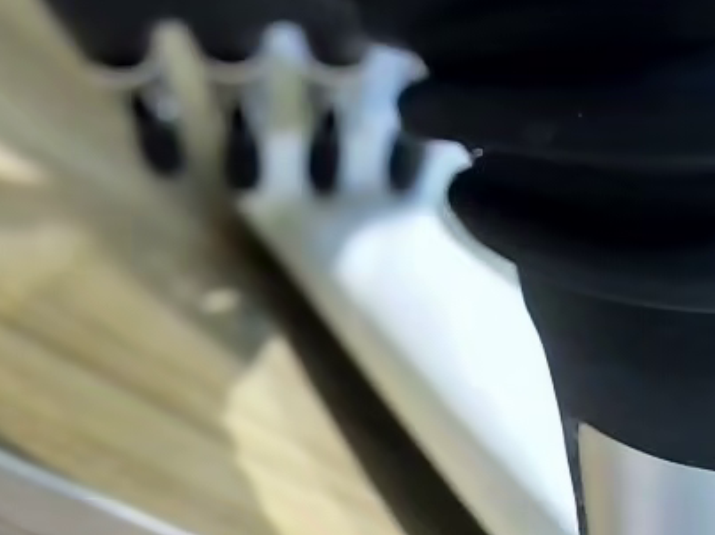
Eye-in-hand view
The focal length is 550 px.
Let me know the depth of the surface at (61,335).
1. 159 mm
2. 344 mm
1.
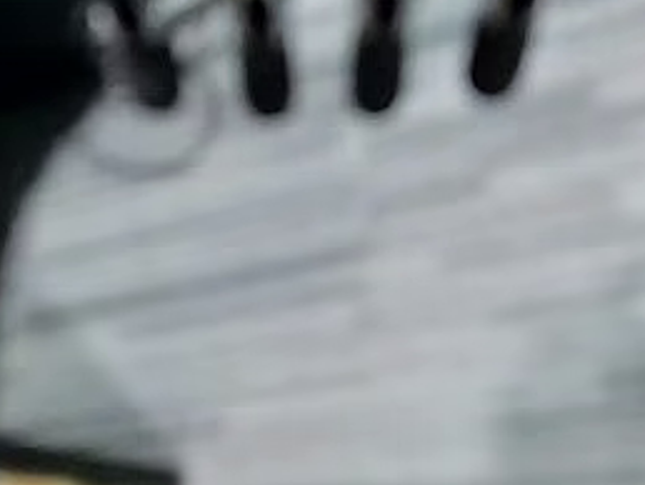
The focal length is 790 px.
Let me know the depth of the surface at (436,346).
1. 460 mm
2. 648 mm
2.
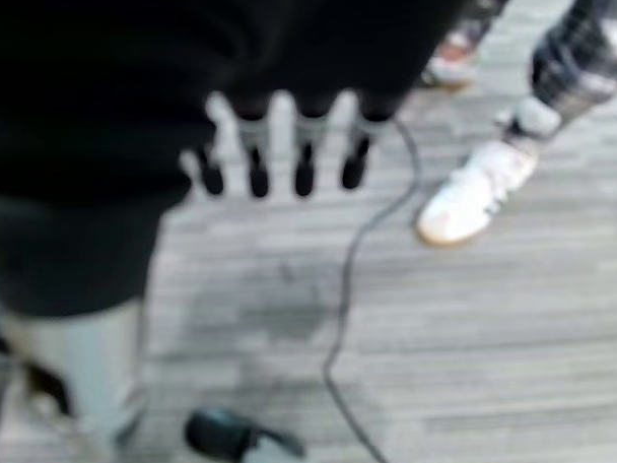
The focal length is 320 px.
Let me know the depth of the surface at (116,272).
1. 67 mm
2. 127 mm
2.
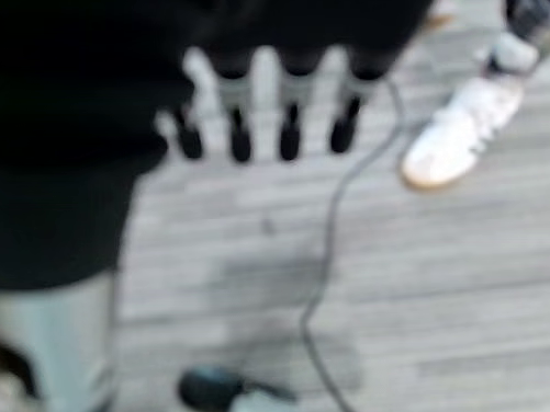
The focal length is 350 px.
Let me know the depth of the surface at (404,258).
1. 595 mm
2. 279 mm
1.
